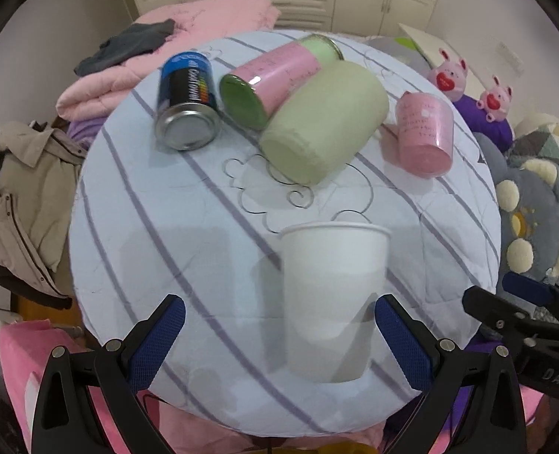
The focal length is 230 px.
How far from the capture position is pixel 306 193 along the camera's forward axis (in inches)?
7.57

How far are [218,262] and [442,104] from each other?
25.6 centimetres

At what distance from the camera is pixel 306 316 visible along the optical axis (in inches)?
4.39

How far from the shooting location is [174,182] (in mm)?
198

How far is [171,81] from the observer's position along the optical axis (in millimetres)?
171

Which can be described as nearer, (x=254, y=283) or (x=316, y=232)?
(x=316, y=232)

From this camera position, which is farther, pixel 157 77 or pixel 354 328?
pixel 157 77

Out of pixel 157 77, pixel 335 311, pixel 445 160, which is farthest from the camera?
pixel 157 77

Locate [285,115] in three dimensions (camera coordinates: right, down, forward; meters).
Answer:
(0.004, -0.080, 0.151)

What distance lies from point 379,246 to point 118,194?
24.0cm

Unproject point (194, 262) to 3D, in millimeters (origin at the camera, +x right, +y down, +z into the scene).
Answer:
(-68, 28, 172)

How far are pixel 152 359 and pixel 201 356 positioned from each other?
0.089 meters

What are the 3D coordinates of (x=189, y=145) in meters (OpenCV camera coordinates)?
(-0.087, -0.080, 0.202)

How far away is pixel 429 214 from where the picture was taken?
0.184m

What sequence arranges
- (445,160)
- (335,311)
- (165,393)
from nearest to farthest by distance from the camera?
(335,311) → (165,393) → (445,160)

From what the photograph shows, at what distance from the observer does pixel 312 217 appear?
0.605 ft

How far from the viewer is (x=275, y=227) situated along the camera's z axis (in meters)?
0.182

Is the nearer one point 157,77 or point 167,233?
point 167,233

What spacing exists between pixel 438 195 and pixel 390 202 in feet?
0.205

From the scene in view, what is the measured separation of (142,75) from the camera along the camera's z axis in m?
0.560

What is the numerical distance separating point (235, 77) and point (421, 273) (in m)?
0.232

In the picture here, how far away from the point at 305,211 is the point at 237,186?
63 millimetres

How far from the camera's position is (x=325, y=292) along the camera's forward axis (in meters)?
0.108
